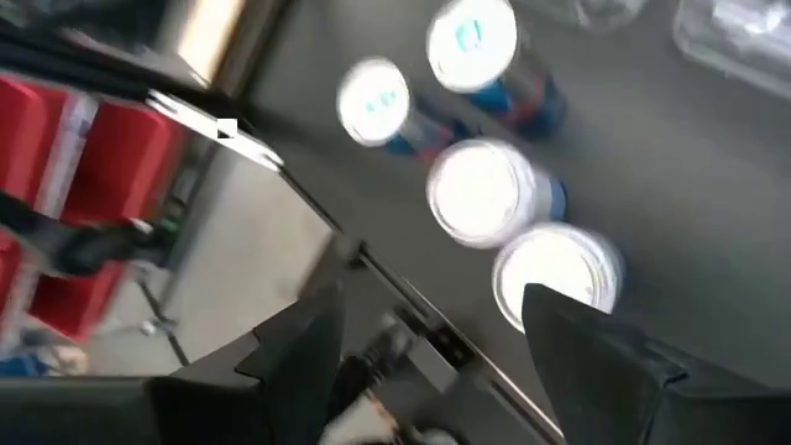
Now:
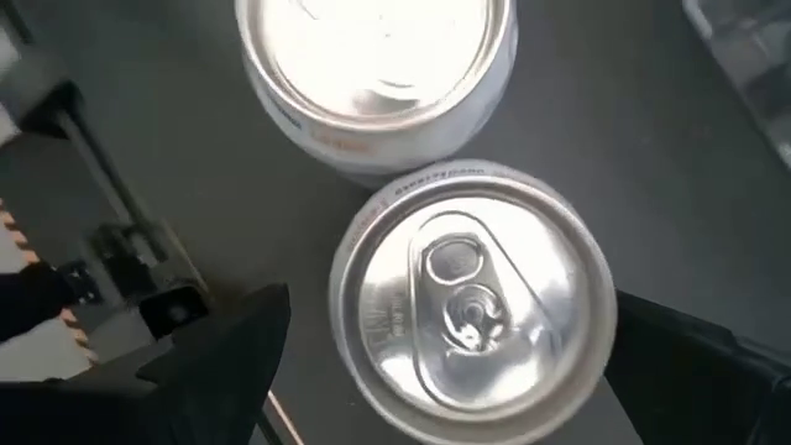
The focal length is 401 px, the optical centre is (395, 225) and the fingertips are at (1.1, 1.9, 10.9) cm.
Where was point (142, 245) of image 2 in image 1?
[415, 310]
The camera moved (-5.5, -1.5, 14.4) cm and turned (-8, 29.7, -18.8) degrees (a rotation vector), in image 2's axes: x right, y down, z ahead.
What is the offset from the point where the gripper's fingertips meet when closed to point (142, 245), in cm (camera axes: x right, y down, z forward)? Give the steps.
Same point in image 1: (415, 310)
Lens distortion: small, but the shift is too small to rely on once the turn is undone
Depth ~ 20.6 cm
Right of the camera = (x - centre x) * depth / focal length = (142 - 395) * 20.6 / 401 = -13.0 cm
Down from the camera = (y - centre y) * depth / focal length = (245 - 225) * 20.6 / 401 = 1.0 cm
Offset = (right, down, depth) - fingertips = (-13.0, 1.0, 20.6) - (1.1, 1.9, 10.9) = (-14.1, -0.9, 9.7) cm
Between the fingers? no
